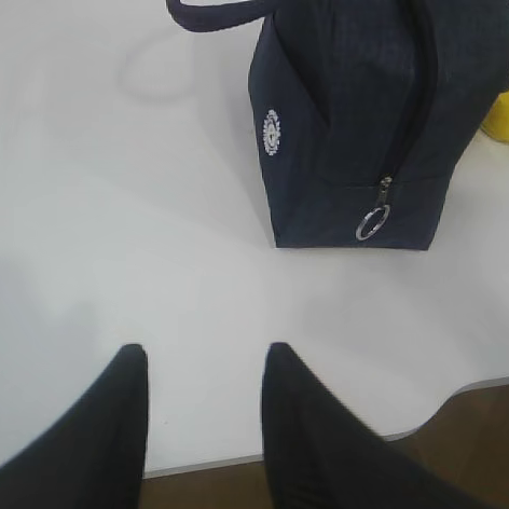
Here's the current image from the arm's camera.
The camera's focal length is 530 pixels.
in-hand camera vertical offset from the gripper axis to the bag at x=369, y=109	Up 0.03 meters
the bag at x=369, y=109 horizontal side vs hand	Right
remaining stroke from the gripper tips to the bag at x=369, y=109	0.26 meters
